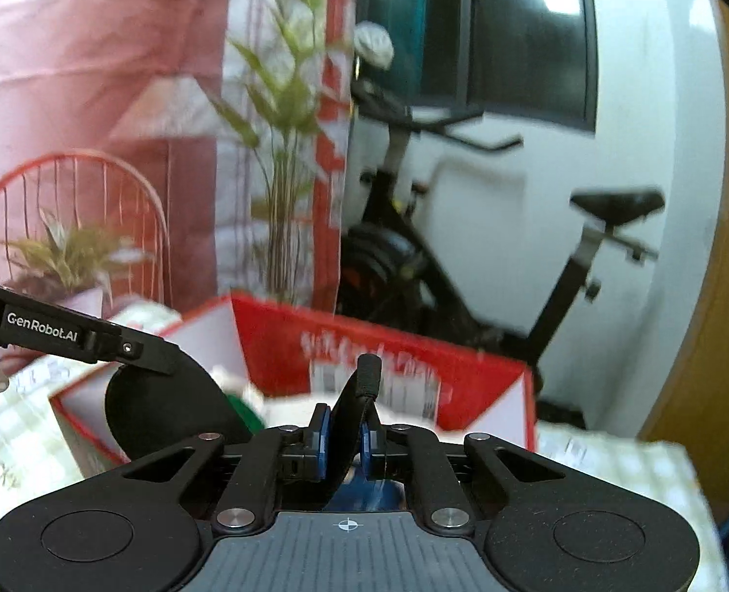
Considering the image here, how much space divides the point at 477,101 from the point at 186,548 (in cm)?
144.6

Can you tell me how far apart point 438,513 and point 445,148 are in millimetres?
1286

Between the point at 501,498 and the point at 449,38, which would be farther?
the point at 449,38

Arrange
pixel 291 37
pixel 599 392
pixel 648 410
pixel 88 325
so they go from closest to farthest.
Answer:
pixel 88 325 < pixel 648 410 < pixel 291 37 < pixel 599 392

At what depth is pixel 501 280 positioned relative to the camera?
45.47 inches

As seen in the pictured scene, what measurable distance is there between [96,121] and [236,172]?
1.069 ft

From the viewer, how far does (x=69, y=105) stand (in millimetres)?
377

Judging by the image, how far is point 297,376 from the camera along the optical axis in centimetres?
36.3

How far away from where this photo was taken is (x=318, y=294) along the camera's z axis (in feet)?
3.35

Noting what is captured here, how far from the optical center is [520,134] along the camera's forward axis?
1.02m

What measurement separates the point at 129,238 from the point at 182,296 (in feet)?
0.59

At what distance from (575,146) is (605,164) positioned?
0.11m

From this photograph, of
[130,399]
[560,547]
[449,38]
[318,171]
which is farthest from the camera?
[449,38]

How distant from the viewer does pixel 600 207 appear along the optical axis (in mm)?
673

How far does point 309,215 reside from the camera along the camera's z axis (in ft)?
2.98

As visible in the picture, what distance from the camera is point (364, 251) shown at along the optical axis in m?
1.09

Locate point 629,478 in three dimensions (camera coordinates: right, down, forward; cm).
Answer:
(32.7, 21.0, 31.1)

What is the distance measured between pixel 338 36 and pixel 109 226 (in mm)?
720

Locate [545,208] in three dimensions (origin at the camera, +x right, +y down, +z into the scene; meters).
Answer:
(0.570, -0.282, 1.024)

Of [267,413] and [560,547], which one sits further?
[267,413]

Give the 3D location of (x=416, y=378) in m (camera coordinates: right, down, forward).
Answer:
(0.047, 0.073, 0.318)

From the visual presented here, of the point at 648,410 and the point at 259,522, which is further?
the point at 648,410

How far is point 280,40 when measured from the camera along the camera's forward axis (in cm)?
65.7
